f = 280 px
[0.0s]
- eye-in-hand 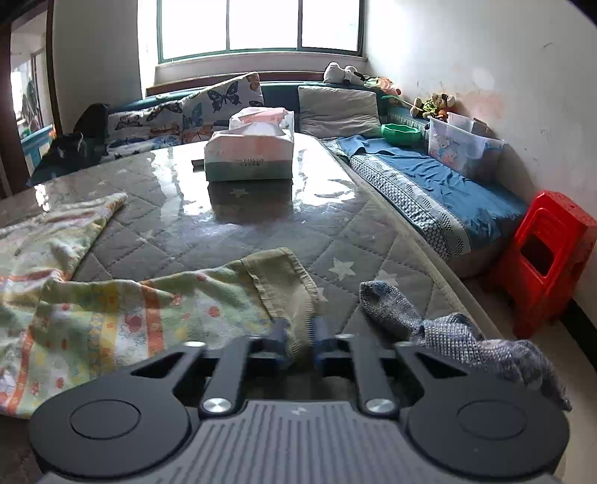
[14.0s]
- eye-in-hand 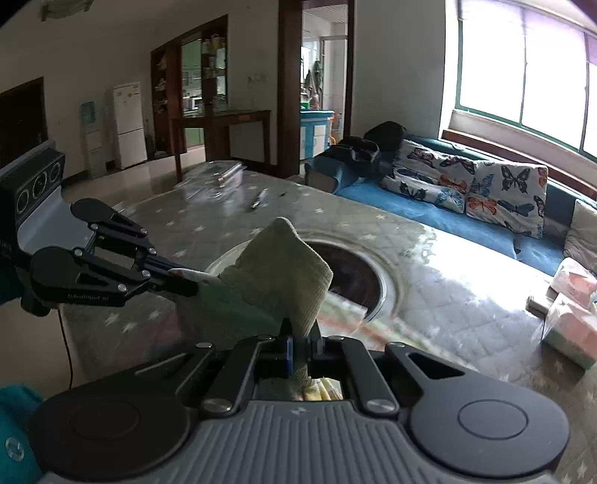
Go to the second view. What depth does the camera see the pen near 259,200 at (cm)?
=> 69.8
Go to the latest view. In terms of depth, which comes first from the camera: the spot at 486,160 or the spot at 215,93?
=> spot at 486,160
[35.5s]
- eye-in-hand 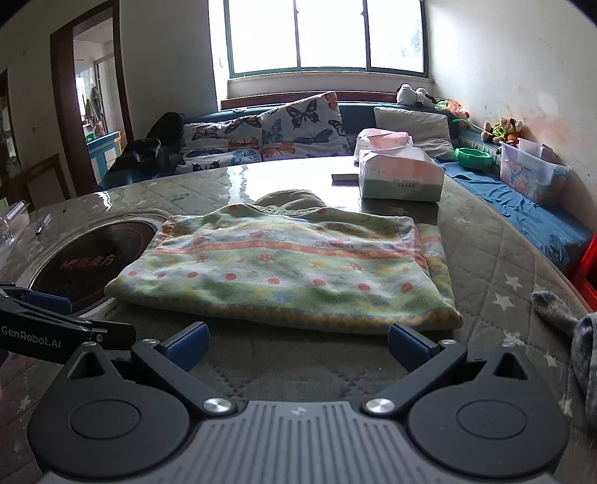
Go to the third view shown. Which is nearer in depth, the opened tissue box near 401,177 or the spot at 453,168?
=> opened tissue box near 401,177
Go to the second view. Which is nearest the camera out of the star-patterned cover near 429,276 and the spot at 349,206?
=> star-patterned cover near 429,276
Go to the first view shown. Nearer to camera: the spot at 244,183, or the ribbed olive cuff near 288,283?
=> ribbed olive cuff near 288,283
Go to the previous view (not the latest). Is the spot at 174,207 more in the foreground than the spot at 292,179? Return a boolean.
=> true
